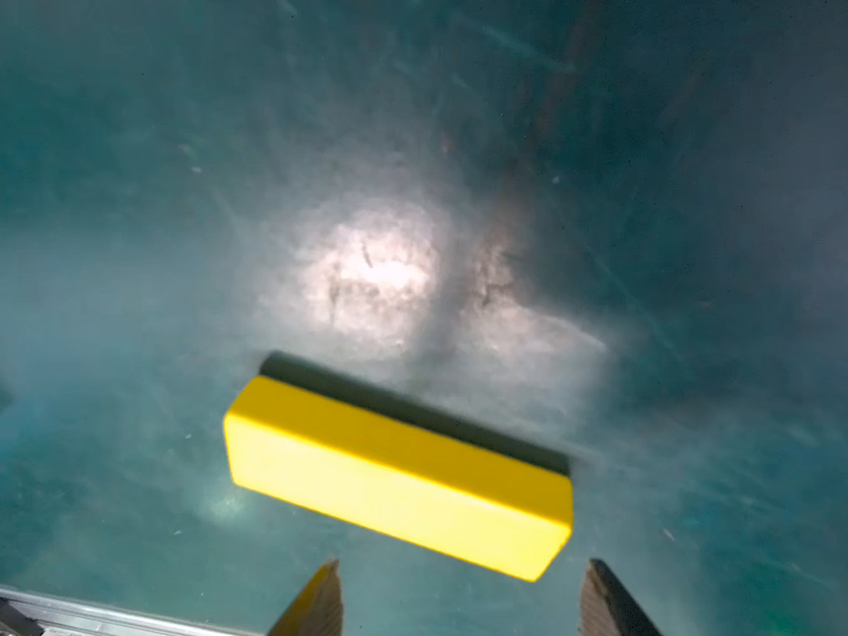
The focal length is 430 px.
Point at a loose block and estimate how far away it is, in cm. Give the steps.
Pixel: (394, 478)
Edges: (224, 421), (569, 535)
Apparent size = sqrt((569 - 224)**2 + (535 - 421)**2) = 363 px
Real size ~ 8.9 cm
Depth = focal length * real size / apparent size = 430 * 8.9 / 363 = 10.5 cm
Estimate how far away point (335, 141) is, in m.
0.079
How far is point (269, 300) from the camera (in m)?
0.102
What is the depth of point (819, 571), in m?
0.121
